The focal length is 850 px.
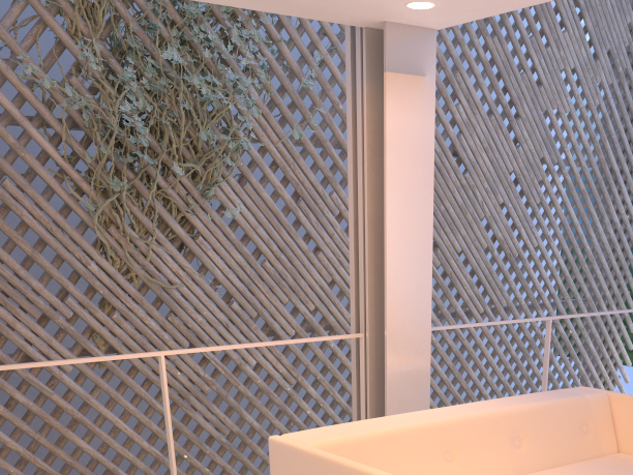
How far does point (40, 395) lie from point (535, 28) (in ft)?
10.5

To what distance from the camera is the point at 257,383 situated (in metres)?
3.93

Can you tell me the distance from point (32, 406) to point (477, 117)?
2687 millimetres

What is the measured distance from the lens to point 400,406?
2.29 metres

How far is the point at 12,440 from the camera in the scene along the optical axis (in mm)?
3221

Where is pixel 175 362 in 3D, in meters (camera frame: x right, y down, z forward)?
(-0.59, 0.49, 3.67)

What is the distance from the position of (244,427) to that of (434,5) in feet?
12.3

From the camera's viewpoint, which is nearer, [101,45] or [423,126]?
[423,126]

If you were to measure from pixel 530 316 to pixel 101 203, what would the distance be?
267 centimetres

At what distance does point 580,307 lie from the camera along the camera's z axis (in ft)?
18.1

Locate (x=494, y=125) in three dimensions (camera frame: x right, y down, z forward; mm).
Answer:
(920, -532, 4913)

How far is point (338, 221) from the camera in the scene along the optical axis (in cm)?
431

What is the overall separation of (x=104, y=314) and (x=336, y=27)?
287 cm

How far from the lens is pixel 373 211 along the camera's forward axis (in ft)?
7.67

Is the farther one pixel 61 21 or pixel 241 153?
pixel 61 21

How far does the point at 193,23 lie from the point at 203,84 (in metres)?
0.33

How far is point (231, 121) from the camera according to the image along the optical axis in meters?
3.87

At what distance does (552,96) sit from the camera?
5.21 metres

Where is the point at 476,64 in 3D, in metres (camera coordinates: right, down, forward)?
(0.79, -0.78, 4.81)

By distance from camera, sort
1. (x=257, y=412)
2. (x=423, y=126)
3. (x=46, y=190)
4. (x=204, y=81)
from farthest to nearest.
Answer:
(x=257, y=412), (x=204, y=81), (x=46, y=190), (x=423, y=126)

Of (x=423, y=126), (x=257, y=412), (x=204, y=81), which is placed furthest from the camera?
(x=257, y=412)

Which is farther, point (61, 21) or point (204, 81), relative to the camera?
point (61, 21)

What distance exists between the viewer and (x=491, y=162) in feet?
16.1
